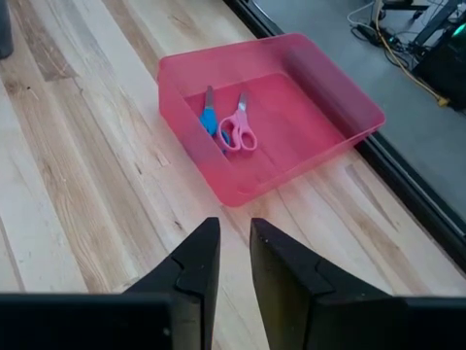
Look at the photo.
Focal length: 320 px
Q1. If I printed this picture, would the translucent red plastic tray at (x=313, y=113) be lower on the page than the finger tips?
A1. no

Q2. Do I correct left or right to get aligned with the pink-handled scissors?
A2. right

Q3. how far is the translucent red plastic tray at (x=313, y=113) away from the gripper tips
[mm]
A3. 421

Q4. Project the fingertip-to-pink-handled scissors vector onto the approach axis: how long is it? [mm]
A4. 306

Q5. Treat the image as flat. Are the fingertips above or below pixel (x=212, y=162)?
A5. below

